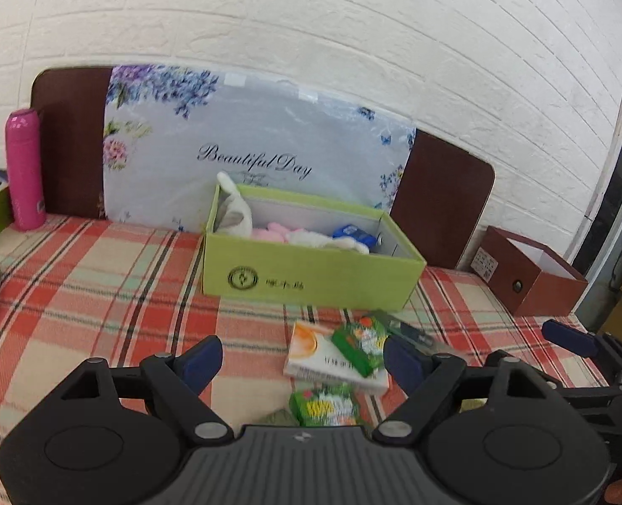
i need the depth for the spot at (218, 354)
Answer:
12.8 centimeters
Report the depth value at the green packet at (359, 349).
Answer:
30.2 centimeters
Estimate how far from the lens the open green box at (307, 280) is.
Answer:
37.2 centimeters
Which of the open brown box at (529, 273) and the white-and-orange box at (313, 359) is at the greater distance from the camera?
Answer:
the open brown box
Report the depth value at the spot at (296, 93).
Answer:
41.1 centimeters
From the camera, how far is the spot at (391, 344)?
Answer:
13.3 centimeters
Tell me how far into the scene the spot at (291, 9) sits, measured from the camera.
Answer:
35.7 centimeters
